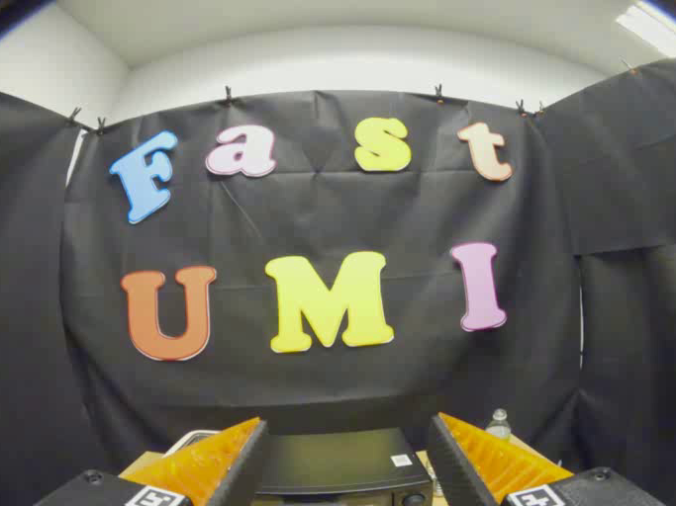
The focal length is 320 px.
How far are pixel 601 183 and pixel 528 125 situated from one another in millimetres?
457

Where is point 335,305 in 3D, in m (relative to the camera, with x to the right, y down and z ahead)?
(-0.008, 0.166, 0.879)

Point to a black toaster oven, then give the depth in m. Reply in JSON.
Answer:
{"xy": [338, 498], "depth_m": 0.325}

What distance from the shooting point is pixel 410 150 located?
1046 mm

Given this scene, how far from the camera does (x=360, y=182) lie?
0.994 meters

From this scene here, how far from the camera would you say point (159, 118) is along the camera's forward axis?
101.2 cm

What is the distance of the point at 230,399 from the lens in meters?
0.758

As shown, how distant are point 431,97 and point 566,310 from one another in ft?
3.452

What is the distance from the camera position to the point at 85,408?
0.669 metres

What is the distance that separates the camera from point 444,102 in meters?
1.141

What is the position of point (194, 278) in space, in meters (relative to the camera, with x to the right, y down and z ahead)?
(-0.410, 0.069, 0.864)

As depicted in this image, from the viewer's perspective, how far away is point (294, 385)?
31.08 inches

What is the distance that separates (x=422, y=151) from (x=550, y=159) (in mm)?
562

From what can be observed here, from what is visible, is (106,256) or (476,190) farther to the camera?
(476,190)

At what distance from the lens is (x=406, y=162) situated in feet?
3.381

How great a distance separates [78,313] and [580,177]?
1.781m

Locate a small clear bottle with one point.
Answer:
(498, 423)
